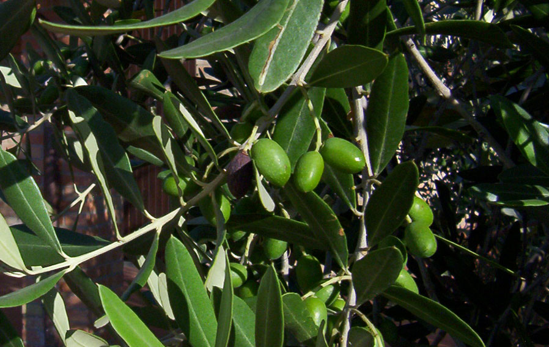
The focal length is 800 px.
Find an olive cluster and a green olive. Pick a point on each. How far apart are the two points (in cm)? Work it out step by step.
Olive cluster: pixel (306, 162), depth ≈ 30.4 cm
Green olive: pixel (271, 161), depth ≈ 29.3 cm
Offset across the image ≈ 1.3 cm
Depth offset = 30.4 − 29.3 = 1.1 cm
Total distance = √(offset across the image² + depth offset²) = √(1.3² + 1.1²) = 1.7 cm
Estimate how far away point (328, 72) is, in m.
0.307
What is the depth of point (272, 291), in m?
0.277
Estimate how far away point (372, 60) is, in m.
0.296
